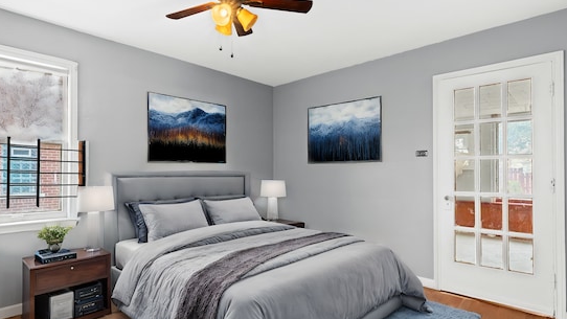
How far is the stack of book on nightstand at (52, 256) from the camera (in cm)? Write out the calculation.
Endpoints: (34, 257), (76, 253)
True size ≈ 34.0 cm
Apparent size = √((76 − 34)² + (257 − 253)²) = 42 px
Focal length ≈ 330 px
Depth = focal length × true size ÷ apparent size = 330 × 34.0 ÷ 42 = 267.1 cm
